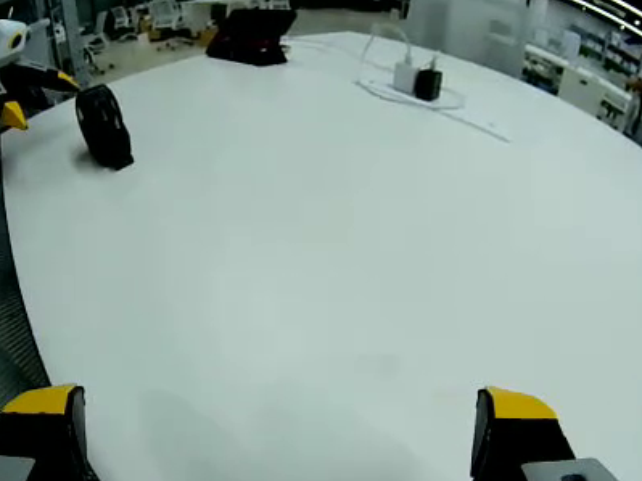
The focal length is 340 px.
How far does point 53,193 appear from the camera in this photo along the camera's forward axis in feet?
0.931

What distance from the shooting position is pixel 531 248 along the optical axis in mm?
277

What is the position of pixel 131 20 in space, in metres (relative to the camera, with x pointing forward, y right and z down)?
(3.614, -2.677, -3.220)

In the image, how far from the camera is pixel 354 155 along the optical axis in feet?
1.189

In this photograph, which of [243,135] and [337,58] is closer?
[243,135]

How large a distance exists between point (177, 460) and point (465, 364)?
0.176 m

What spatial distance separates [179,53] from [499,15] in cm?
324.3

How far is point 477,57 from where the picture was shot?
1.004 meters

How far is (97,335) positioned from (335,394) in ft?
0.508

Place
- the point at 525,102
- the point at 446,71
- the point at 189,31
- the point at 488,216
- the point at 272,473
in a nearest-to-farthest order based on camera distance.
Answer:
the point at 272,473 → the point at 488,216 → the point at 525,102 → the point at 446,71 → the point at 189,31

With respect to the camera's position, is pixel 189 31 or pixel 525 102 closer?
pixel 525 102

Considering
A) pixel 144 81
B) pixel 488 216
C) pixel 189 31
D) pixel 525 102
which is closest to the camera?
pixel 488 216

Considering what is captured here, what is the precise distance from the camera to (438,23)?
3.389ft

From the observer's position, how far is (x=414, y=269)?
0.818 ft

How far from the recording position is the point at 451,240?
10.87 inches

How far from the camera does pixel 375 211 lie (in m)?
0.295

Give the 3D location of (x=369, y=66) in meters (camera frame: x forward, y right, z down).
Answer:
(0.652, 0.111, -0.365)

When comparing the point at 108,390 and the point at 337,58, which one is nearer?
the point at 108,390

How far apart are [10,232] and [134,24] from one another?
16.881ft

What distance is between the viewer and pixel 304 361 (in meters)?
0.191

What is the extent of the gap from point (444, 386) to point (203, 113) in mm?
430

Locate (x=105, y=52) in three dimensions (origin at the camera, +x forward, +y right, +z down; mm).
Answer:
(3332, -2796, -2501)

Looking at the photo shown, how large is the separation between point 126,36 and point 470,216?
17.093 ft
